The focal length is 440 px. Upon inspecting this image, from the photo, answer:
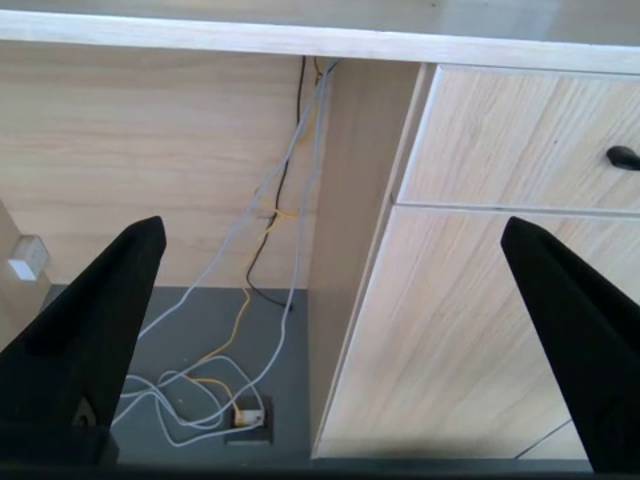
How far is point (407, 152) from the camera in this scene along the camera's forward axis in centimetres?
36.2

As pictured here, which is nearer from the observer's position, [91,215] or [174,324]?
[91,215]

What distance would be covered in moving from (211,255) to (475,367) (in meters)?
0.730

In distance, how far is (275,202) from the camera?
1.009m

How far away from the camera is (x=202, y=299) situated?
1.209m

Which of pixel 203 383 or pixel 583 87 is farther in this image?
pixel 203 383

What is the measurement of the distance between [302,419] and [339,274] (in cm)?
56.1

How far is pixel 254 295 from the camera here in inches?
48.42

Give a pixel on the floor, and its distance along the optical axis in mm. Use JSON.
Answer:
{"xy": [212, 387], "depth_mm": 1070}

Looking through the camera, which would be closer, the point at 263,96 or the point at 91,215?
the point at 263,96

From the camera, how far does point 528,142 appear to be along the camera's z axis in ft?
1.180

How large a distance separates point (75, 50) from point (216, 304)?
696 mm

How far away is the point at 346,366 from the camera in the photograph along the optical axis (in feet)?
2.053

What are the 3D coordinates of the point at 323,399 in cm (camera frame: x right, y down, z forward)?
(0.5, 27.8, 75.4)

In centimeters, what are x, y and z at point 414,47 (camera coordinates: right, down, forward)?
(6.1, -12.6, 29.4)

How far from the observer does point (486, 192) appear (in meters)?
0.403

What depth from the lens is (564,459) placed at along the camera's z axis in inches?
36.42

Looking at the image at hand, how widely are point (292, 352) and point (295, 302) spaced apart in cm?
15.2
